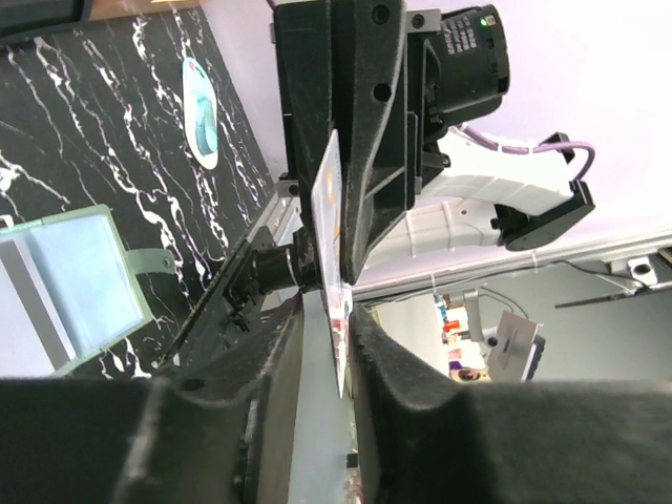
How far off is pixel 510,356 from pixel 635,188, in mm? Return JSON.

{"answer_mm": 409}

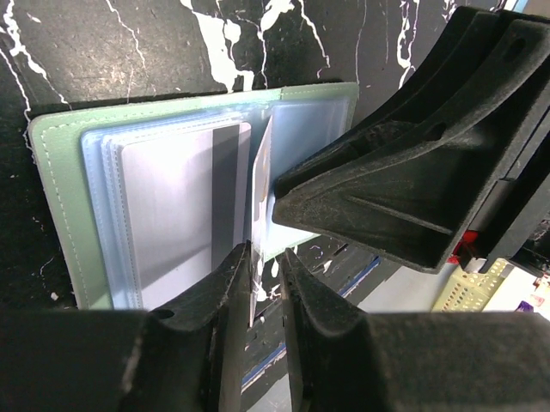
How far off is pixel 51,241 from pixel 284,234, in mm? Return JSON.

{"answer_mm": 121}

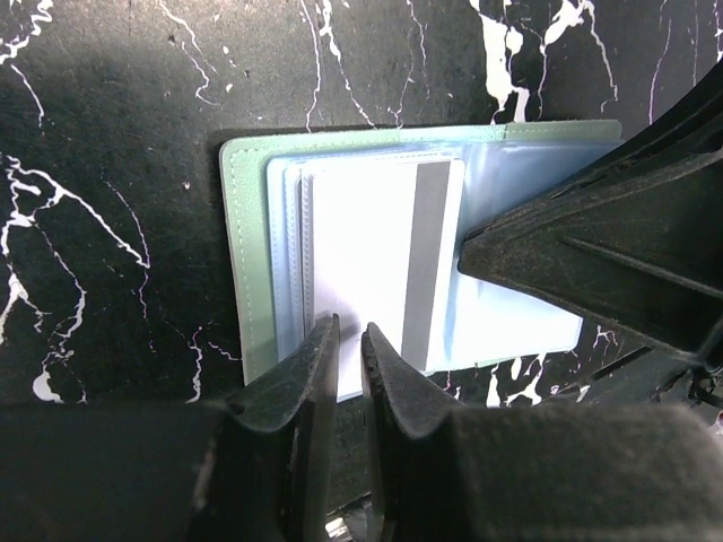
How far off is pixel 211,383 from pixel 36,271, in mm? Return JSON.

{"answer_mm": 63}

